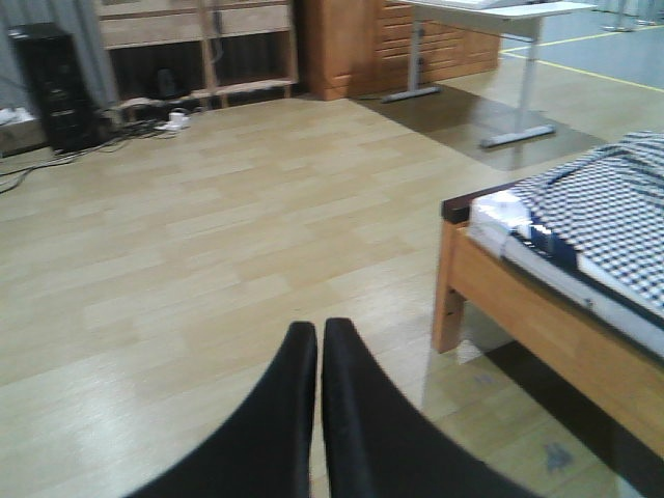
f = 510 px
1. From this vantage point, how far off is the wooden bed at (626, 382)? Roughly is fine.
892mm
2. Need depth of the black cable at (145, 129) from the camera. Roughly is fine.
3097mm
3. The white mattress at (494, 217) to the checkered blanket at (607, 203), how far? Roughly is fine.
227mm
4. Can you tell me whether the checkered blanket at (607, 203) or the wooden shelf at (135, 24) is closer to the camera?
The checkered blanket
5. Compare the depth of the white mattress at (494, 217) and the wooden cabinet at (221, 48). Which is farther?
The wooden cabinet
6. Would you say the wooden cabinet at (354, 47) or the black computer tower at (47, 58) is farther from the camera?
The wooden cabinet
